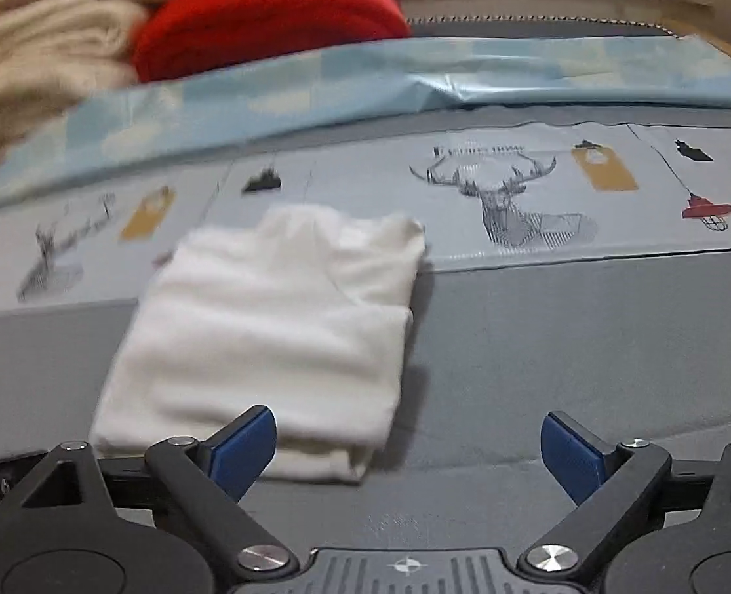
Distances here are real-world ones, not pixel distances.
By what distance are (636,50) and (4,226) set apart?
4.341 ft

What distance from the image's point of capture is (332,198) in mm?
598

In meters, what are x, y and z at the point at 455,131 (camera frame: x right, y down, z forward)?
(0.131, -0.246, 0.692)

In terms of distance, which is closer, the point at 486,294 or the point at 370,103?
the point at 486,294

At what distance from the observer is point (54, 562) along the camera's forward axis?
51mm

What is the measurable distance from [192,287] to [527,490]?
317 mm

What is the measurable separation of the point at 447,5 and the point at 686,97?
2.678ft

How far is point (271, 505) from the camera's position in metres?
0.306

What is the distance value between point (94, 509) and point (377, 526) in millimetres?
252

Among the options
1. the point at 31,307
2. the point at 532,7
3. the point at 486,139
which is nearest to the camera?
the point at 31,307

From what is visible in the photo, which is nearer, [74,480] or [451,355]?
[74,480]

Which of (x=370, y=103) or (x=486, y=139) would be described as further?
(x=370, y=103)

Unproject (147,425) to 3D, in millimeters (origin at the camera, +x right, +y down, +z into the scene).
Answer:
(-168, 97, 342)

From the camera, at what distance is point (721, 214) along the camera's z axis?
46.3 cm

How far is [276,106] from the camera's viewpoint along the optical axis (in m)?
0.819

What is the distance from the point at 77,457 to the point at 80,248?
647mm

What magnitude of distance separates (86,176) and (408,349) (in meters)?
0.752

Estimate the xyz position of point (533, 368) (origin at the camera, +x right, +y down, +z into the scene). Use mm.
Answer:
(128, 55, 358)

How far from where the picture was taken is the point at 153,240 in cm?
59.3

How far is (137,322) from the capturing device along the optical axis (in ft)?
1.296

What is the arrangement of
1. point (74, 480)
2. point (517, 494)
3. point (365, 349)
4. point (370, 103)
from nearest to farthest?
point (74, 480) < point (517, 494) < point (365, 349) < point (370, 103)

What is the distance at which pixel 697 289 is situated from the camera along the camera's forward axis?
38.6 centimetres

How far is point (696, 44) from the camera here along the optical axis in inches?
32.78
